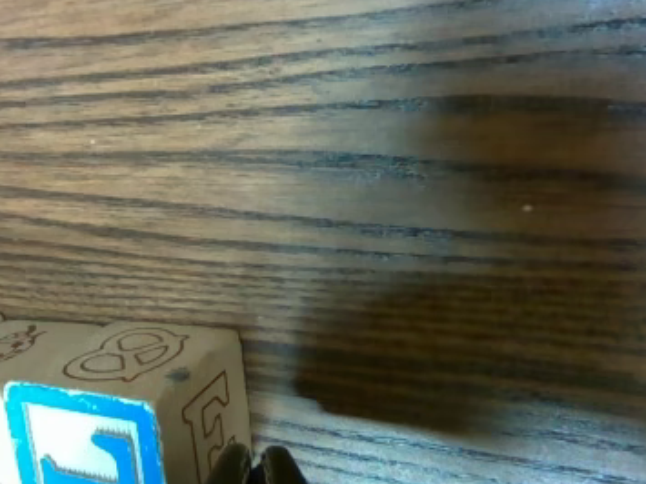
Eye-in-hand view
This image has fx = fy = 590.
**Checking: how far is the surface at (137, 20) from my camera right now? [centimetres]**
10.2

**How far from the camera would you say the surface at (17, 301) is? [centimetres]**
12.4

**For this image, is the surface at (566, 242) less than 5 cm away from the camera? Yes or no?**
no

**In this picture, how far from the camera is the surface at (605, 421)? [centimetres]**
9.5

